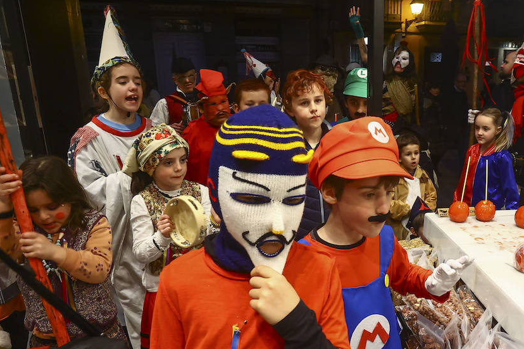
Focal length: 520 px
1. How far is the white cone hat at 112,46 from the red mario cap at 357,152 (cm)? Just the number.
135.5
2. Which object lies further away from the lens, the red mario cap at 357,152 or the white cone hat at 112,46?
white cone hat
